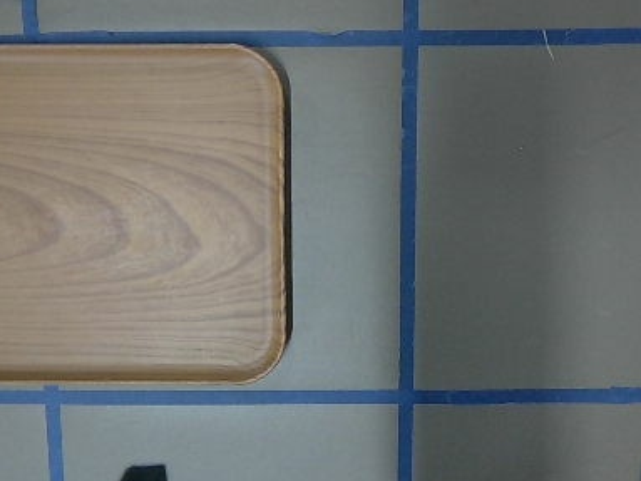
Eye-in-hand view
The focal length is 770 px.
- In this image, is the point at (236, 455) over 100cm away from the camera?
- no
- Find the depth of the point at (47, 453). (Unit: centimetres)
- 55.2cm
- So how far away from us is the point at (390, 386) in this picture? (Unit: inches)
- 21.0in
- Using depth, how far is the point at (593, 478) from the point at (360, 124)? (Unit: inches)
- 11.6in
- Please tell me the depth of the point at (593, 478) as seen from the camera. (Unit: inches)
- 21.4in
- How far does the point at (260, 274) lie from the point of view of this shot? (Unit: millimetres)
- 520mm
